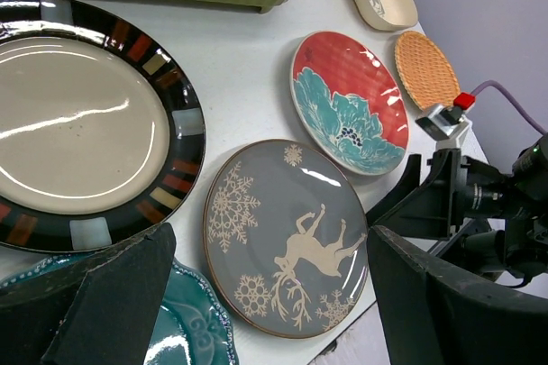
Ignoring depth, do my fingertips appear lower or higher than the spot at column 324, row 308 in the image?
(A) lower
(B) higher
B
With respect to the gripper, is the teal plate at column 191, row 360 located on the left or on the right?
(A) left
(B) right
A
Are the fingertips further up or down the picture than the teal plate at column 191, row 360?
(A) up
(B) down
A
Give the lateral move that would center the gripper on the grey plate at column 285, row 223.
Right: 0.8cm
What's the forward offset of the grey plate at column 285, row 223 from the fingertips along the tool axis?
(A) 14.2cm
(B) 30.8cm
A
